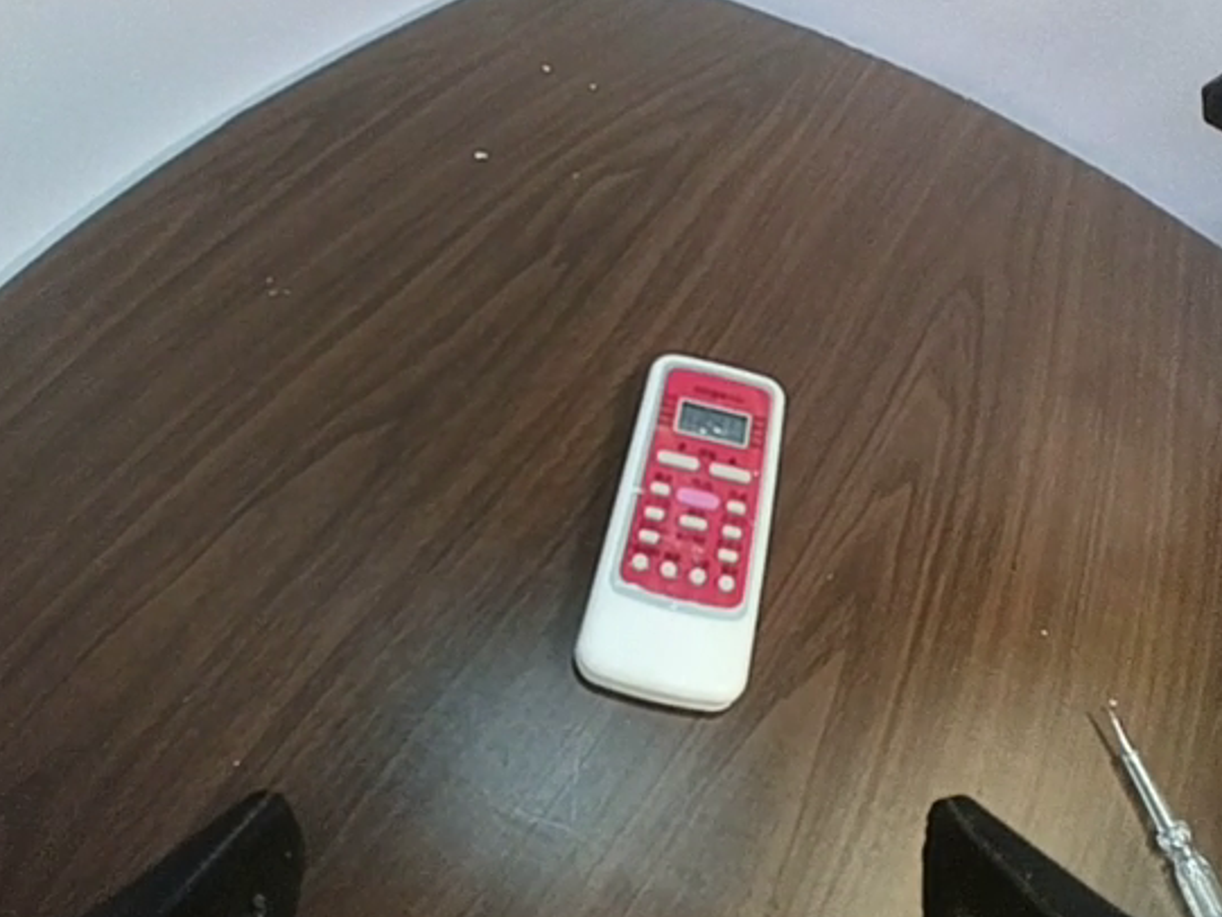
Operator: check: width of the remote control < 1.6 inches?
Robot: No.
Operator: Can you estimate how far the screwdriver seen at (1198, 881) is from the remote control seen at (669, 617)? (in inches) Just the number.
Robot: 9.4
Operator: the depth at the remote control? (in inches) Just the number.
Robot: 9.1
